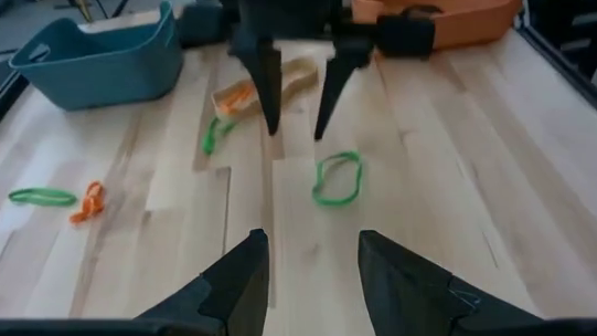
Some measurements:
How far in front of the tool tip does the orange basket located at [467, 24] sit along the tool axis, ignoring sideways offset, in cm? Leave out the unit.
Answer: 36.1
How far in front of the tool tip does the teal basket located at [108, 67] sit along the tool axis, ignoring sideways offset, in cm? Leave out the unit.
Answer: 35.9
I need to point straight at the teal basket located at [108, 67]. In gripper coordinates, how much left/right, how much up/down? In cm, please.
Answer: left by 22.4, then up by 3.9
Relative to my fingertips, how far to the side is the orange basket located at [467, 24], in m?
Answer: right by 0.207
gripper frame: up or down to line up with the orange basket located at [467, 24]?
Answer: up
